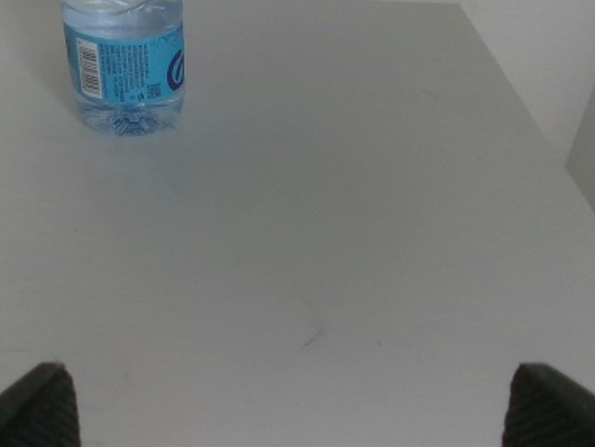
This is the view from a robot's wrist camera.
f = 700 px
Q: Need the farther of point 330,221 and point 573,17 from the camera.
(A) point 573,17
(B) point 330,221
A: A
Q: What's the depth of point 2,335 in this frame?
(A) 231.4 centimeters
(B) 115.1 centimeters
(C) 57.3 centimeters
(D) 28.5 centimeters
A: D
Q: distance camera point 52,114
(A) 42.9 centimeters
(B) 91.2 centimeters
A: A
